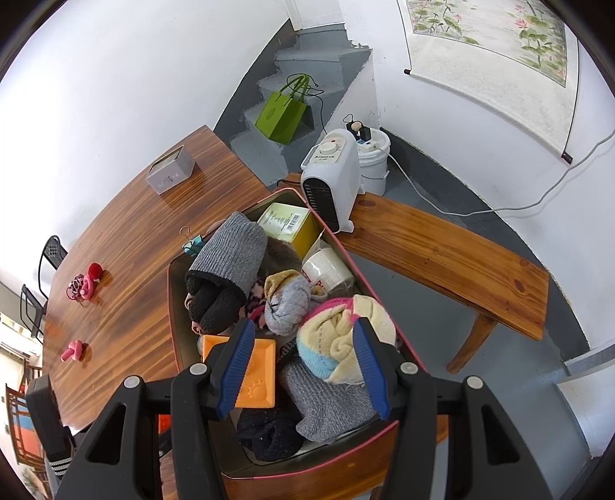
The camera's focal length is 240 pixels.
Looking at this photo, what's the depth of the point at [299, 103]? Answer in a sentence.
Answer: Measured from the camera, the point at [299, 103] is 38.3 in away.
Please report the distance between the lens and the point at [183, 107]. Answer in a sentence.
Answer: In this image, the depth of the point at [183, 107] is roughly 54.4 in.
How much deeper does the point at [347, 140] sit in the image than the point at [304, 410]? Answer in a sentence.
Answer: The range offset of the point at [347, 140] beyond the point at [304, 410] is 16.0 in.
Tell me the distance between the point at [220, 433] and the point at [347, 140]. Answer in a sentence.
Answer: Taking depth into account, the point at [220, 433] and the point at [347, 140] are 25.1 in apart.
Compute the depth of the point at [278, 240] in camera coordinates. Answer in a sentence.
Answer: The z-distance from the camera to the point at [278, 240] is 9.3 in.
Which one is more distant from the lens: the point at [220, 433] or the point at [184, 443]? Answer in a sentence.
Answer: In terms of distance to the camera, between the point at [220, 433] and the point at [184, 443] the larger belongs to the point at [220, 433].
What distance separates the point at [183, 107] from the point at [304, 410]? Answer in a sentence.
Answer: A straight line from the point at [183, 107] to the point at [304, 410] would be 80.3 in long.
